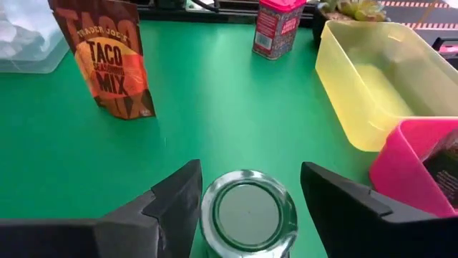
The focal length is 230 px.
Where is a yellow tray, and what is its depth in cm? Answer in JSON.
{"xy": [388, 79], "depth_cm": 35.6}
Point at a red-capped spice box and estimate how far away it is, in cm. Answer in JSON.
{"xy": [280, 11], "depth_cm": 31.0}
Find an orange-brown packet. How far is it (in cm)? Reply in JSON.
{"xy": [97, 22], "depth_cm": 19.9}
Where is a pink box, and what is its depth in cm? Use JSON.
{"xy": [401, 178], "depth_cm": 20.0}
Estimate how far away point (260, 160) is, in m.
0.250
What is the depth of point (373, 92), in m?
0.338
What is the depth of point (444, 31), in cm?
244.7
